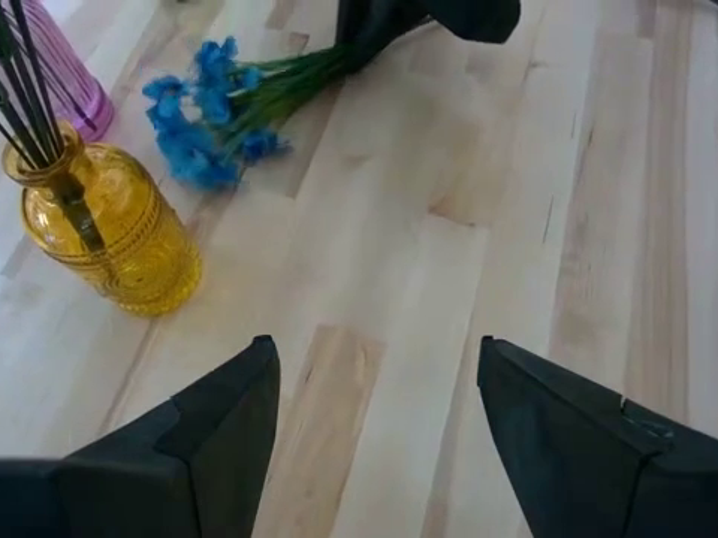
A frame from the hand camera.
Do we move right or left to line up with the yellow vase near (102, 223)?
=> Left
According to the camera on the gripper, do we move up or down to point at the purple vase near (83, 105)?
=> Up
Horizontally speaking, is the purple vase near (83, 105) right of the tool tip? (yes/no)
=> No
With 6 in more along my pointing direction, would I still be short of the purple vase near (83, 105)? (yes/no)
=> Yes
